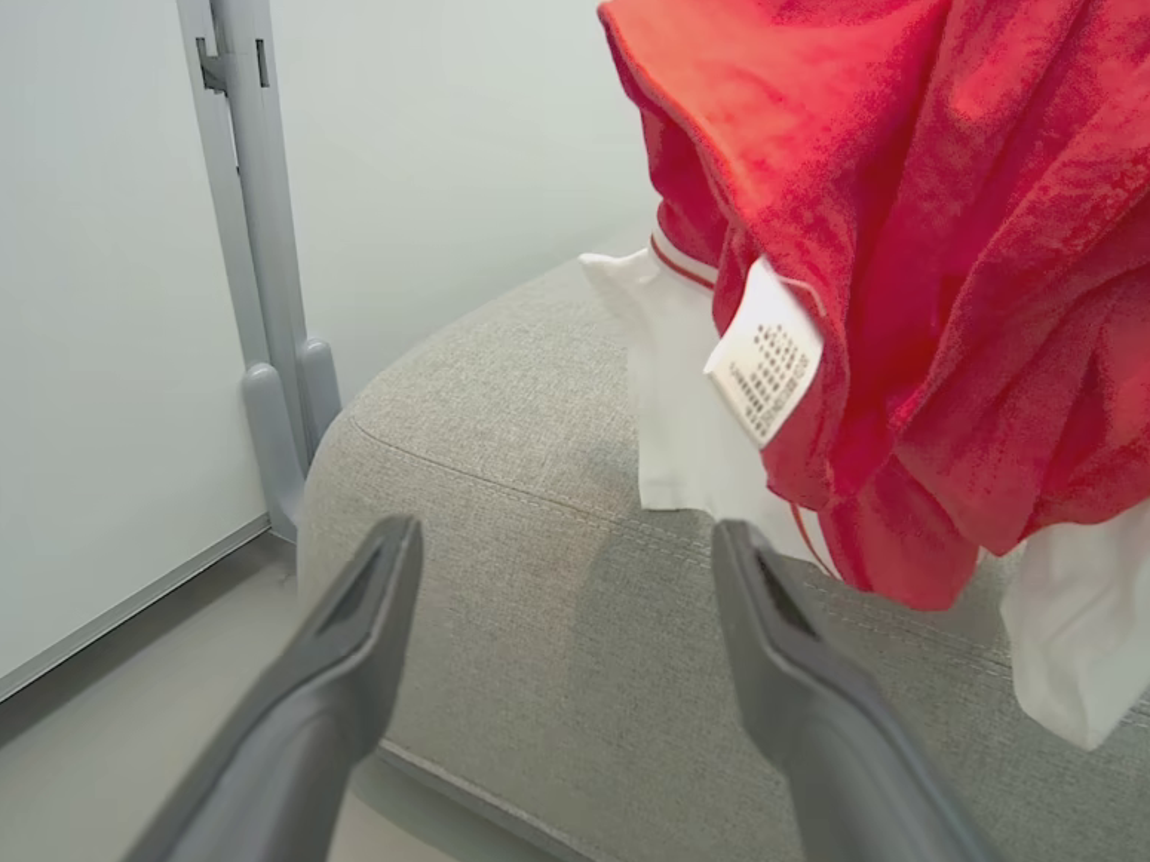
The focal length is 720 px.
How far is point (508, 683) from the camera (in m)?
0.387
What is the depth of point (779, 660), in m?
0.080
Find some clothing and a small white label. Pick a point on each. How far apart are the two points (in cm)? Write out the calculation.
Clothing: pixel (983, 156), depth: about 14.4 cm
Small white label: pixel (764, 359), depth: about 15.3 cm
Difference across the image: about 5.8 cm
Depth difference = 15.3 - 14.4 = 0.9 cm
Straight-line distance = sqrt(difference across the image^2 + depth difference^2) = sqrt(5.8^2 + 0.9^2) = 5.9 cm
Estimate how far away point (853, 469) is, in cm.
18.7
